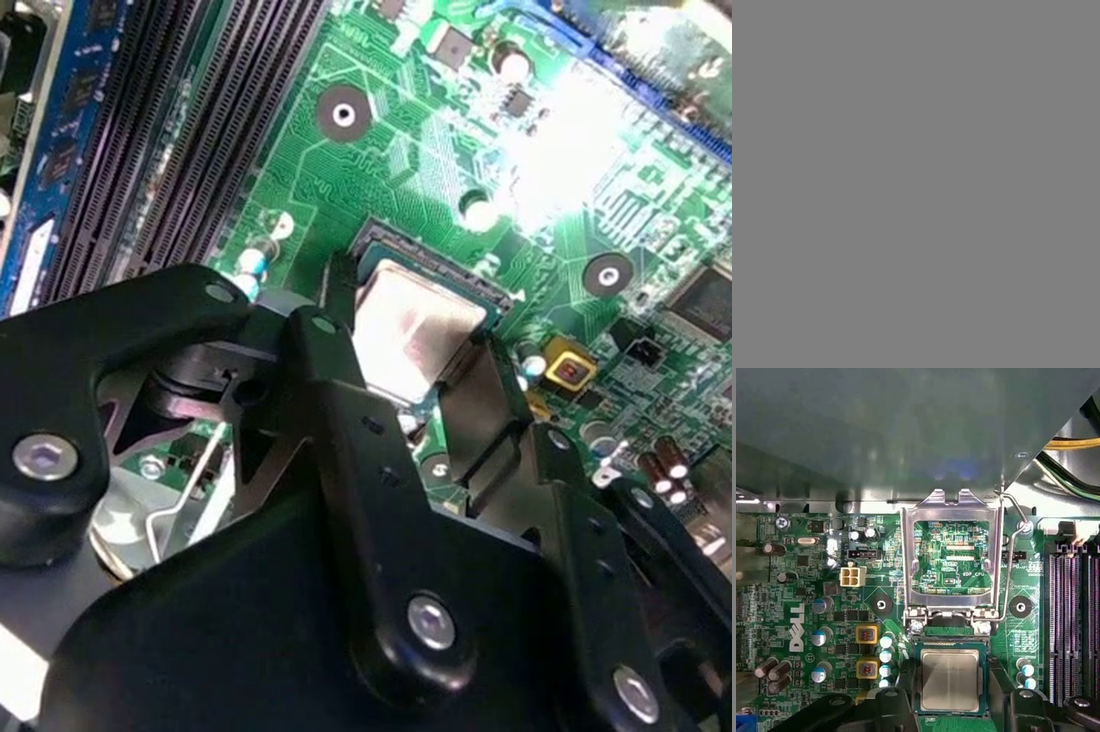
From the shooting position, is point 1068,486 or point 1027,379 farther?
point 1068,486

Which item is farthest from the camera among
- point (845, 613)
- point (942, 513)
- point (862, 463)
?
point (845, 613)

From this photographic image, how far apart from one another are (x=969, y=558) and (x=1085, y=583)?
6.2 cm

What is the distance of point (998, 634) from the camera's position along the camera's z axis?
0.522 feet

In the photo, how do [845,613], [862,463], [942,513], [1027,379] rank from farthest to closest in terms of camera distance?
[845,613] → [942,513] → [862,463] → [1027,379]

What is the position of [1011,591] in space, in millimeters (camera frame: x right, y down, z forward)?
(50, 22, 160)

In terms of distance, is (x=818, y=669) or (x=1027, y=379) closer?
(x=1027, y=379)

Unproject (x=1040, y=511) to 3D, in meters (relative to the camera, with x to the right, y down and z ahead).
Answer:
(0.071, -0.023, 0.169)

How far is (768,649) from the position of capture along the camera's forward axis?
0.549 feet

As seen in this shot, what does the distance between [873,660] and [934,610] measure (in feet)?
0.132

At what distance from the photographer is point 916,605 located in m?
0.159

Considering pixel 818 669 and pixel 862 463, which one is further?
pixel 818 669

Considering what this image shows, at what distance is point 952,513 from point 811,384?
8.9 centimetres

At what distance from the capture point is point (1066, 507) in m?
0.167

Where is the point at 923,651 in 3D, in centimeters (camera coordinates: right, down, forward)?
(0.3, 5.3, 15.4)

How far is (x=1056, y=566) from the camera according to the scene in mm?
155

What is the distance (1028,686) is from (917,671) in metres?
0.057

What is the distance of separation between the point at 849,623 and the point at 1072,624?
0.391 feet

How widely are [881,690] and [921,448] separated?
89mm

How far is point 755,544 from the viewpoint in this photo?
0.169 meters

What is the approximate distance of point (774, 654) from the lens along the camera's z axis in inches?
6.57

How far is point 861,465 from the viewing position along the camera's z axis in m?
0.112

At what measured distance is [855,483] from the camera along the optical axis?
0.136 metres
